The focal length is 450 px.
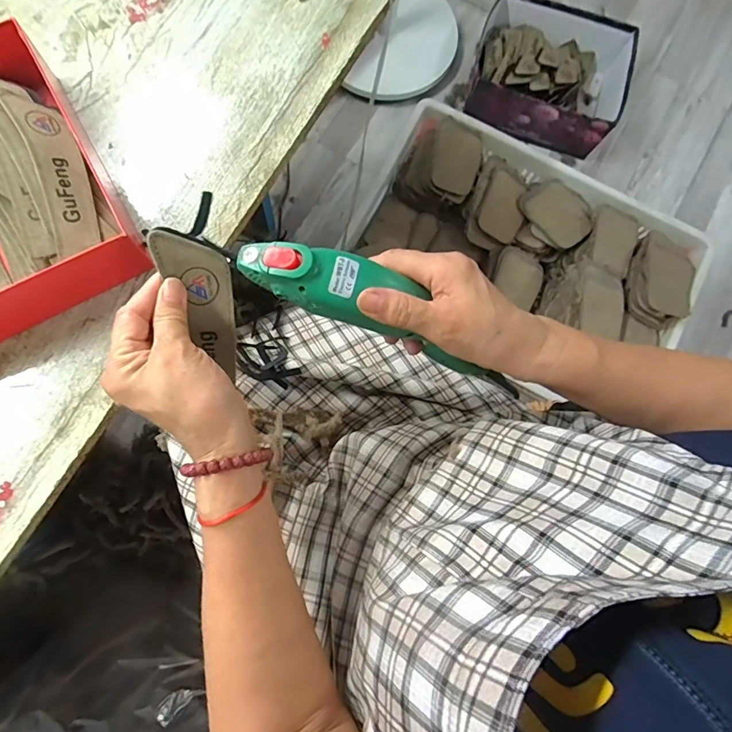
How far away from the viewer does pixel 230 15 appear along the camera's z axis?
1.568 feet

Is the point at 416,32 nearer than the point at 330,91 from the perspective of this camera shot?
No

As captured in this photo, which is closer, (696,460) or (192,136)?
(696,460)

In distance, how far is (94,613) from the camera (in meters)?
0.68

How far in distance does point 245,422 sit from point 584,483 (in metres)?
0.20

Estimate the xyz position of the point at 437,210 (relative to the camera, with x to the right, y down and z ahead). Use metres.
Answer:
(0.138, -0.306, 0.898)

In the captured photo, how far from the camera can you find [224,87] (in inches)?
18.15

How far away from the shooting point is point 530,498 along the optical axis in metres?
0.26

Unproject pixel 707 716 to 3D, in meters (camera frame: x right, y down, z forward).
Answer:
(0.109, 0.113, 0.148)

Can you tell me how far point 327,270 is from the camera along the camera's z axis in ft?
0.92

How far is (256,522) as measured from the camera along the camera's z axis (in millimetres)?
272

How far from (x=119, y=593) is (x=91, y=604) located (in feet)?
0.14

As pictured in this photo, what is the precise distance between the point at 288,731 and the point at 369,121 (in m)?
1.18

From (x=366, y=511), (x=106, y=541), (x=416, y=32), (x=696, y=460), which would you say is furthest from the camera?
(x=416, y=32)

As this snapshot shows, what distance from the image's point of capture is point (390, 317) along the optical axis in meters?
0.28

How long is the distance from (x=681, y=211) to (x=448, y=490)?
1155mm

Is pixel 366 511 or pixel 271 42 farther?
pixel 271 42

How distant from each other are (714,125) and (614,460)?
1.29 m

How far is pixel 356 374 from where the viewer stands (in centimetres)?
42.8

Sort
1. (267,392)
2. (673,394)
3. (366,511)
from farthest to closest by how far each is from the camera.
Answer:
(267,392) → (366,511) → (673,394)

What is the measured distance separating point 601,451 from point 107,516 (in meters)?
0.82

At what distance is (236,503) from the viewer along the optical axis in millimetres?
263

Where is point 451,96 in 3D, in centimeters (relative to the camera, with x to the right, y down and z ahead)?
(20.7, -66.7, 113.6)
